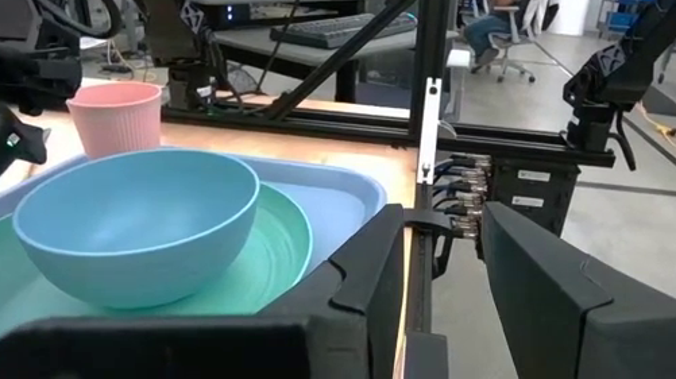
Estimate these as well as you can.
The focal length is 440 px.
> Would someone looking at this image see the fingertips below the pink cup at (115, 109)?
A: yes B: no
A
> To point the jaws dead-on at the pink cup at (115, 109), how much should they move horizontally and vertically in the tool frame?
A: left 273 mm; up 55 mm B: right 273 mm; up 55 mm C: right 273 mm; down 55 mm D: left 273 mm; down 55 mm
D
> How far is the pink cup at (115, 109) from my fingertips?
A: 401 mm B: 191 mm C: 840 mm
A
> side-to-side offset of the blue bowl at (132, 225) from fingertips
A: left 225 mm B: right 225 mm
A
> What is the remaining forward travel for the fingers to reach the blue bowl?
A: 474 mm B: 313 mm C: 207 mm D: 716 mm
C
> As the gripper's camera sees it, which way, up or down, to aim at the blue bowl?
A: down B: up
A
